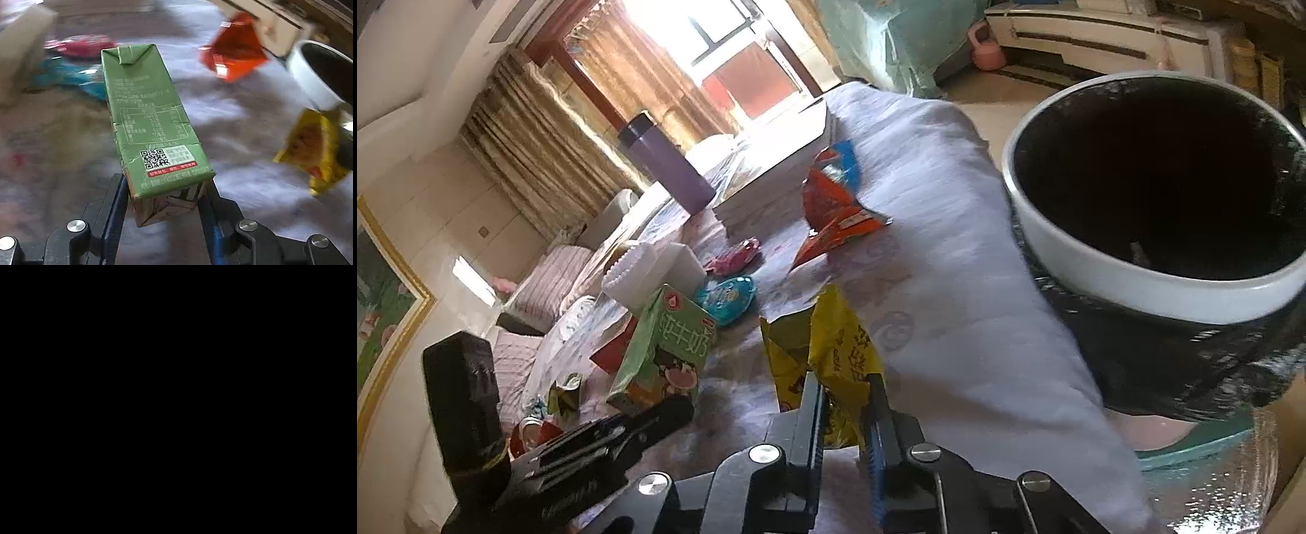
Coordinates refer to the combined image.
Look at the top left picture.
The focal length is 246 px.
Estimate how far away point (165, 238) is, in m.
0.14
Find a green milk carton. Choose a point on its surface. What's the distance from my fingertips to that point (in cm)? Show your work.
Where the fingertips would meet: at (162, 180), depth ≈ 13.1 cm
Green milk carton: at (150, 116), depth ≈ 10.4 cm
Ahead = object depth - fingertip depth = 10.4 - 13.1 = -2.7 cm
Right of the fingertips ≈ -0.5 cm
Down from the fingertips ≈ -3.5 cm
Distance = sqrt(ahead^2 + right^2 + down^2) = sqrt((-2.7)^2 + (-0.5)^2 + (-3.5)^2) = 4.4 cm
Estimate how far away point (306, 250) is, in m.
0.06
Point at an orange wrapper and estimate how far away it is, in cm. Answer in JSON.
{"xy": [233, 53], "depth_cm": 21.8}
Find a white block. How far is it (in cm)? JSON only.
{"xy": [18, 57], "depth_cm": 15.1}
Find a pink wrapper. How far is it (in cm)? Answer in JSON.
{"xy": [84, 45], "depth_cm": 22.1}
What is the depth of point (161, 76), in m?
0.12
